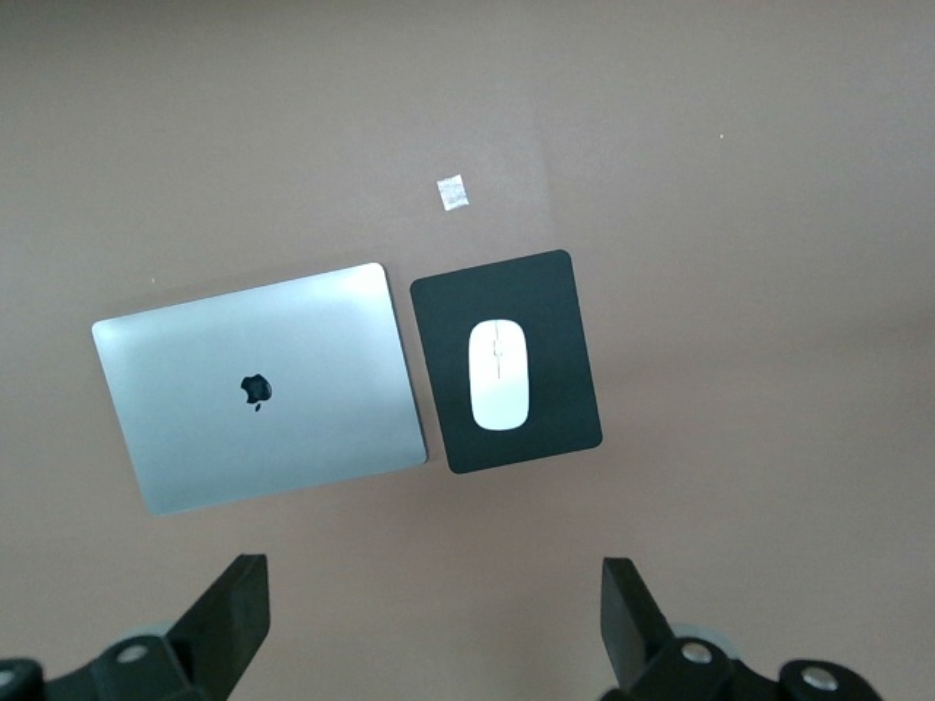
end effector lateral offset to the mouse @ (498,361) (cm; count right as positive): 3.6
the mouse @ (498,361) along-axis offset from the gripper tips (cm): 40.7
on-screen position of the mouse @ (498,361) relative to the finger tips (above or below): above
